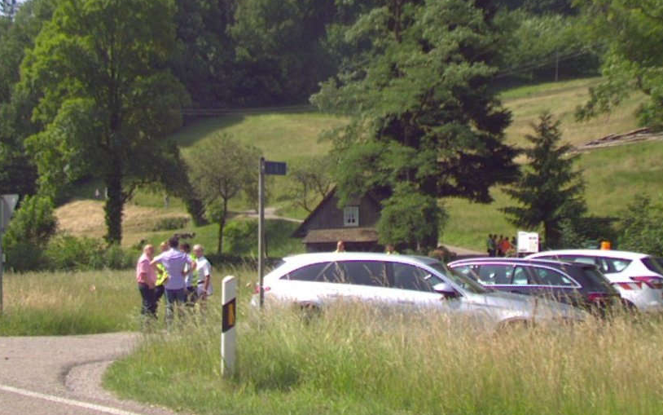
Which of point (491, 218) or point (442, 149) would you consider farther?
point (491, 218)

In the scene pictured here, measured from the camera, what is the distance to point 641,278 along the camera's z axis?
1518 cm

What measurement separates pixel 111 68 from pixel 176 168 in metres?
7.65

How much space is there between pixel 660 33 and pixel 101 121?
3233 cm

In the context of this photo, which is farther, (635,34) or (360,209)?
(360,209)

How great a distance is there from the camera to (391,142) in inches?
1632

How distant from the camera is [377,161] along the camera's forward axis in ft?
166

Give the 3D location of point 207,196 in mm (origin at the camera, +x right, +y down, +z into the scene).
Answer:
(-10745, -887, 69200)

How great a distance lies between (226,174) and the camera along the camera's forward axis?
6731 centimetres

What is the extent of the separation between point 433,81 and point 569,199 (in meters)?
9.52

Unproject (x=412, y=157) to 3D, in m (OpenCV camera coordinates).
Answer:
(4.19, -2.52, 43.25)

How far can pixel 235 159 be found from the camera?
2697 inches

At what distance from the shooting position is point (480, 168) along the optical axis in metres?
50.4

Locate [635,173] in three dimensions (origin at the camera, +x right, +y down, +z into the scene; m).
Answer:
(22.79, -2.51, 63.63)

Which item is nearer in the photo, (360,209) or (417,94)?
(417,94)

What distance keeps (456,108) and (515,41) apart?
182 inches

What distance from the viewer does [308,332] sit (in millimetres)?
8425

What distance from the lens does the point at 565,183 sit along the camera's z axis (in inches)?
1754

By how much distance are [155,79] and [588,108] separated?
81.4 feet

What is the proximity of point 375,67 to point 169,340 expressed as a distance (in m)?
35.2

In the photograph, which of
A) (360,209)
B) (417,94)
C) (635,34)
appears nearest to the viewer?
(417,94)

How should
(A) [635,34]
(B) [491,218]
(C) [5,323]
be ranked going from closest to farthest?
(C) [5,323] → (A) [635,34] → (B) [491,218]

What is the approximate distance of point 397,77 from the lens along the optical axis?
165 ft
